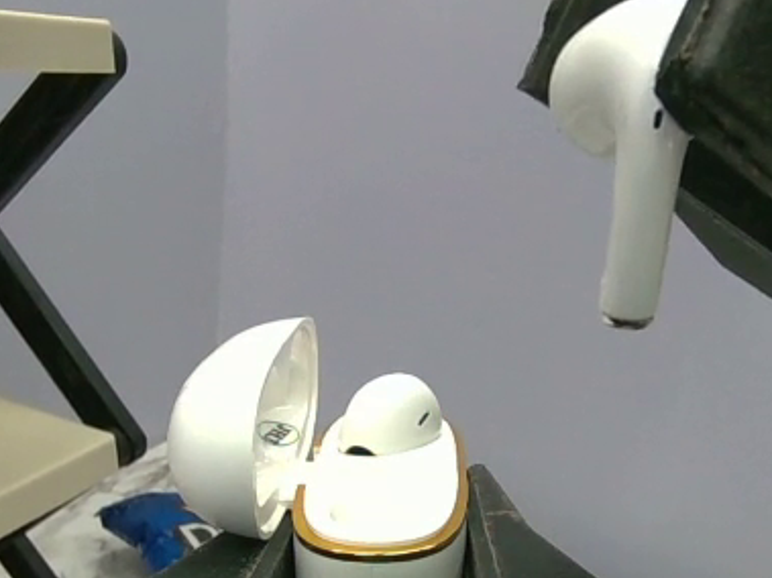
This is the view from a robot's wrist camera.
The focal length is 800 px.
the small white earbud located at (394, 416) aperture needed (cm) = 1.5
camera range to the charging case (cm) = 10.0
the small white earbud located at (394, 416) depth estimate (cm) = 12.1
